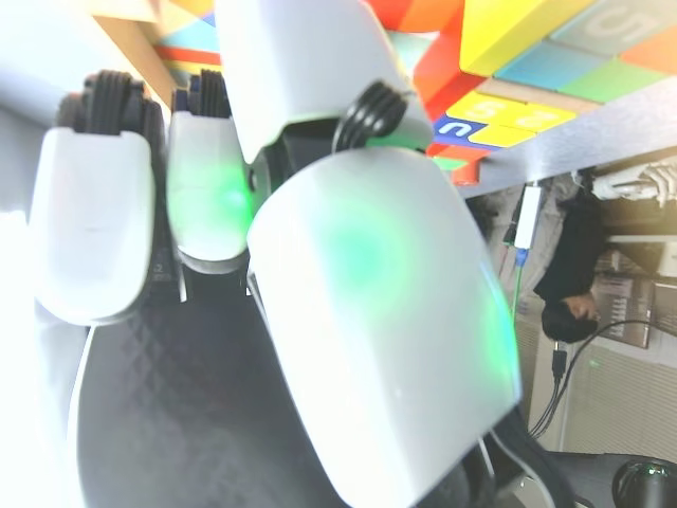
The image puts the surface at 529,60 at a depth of 123mm.
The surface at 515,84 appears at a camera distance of 141mm.
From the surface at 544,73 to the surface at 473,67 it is 28mm.
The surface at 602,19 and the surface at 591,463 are 579mm apart.
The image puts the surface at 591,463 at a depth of 460mm.
